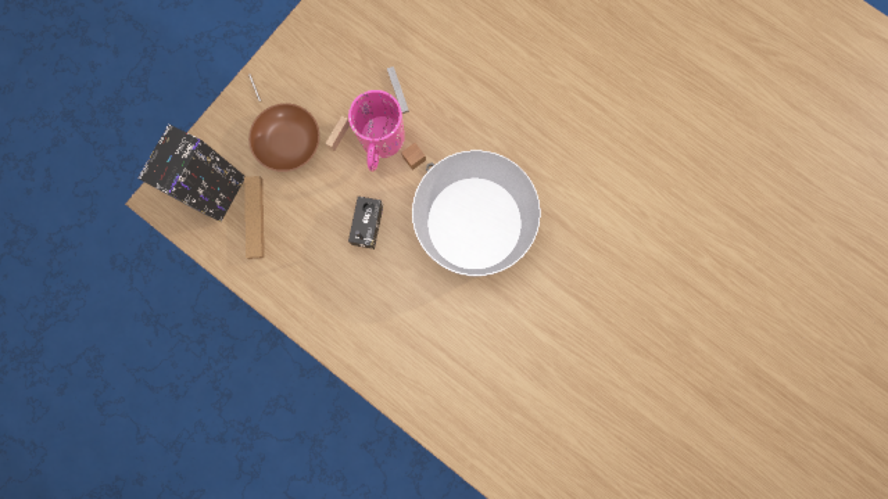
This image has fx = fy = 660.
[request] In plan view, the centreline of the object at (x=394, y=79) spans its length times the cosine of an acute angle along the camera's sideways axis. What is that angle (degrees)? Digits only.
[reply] 71
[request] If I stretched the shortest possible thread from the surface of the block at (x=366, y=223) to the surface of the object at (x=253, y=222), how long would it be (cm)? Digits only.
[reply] 14.6
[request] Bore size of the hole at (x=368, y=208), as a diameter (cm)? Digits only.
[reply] 2.0
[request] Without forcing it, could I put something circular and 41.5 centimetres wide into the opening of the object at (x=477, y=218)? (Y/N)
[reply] N
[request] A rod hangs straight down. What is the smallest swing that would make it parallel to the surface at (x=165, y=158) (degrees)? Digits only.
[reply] 90
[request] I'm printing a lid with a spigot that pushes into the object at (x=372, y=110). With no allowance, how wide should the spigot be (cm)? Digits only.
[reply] 7.6
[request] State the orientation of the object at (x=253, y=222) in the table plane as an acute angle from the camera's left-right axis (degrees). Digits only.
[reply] 86
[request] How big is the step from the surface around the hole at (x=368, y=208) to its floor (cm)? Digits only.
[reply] 1.7
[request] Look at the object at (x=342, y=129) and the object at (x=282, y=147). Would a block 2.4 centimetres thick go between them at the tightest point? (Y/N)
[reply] N
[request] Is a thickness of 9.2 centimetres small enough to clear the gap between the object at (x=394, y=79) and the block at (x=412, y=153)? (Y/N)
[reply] N
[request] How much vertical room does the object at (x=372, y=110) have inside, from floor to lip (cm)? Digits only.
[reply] 10.0
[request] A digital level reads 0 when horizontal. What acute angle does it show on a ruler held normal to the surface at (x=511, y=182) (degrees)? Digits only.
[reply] 17
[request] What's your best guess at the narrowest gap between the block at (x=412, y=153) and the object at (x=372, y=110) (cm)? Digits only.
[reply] 1.1
